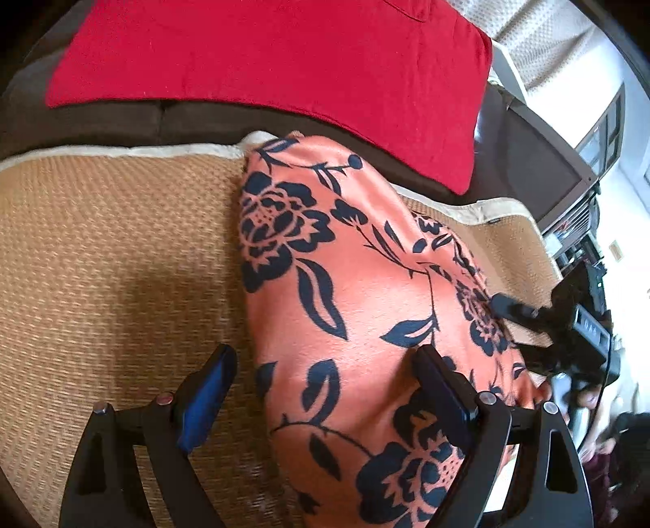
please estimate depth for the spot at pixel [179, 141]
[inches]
It's about 10.0 in away.
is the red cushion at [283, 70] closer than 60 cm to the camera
yes
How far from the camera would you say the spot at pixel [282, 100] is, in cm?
Somewhere near 27.7 cm.
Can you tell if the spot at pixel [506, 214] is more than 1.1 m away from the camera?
no
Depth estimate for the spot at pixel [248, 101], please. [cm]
Roughly 26.1 cm from the viewpoint.
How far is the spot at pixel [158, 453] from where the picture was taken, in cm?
The depth is 4.5 cm.
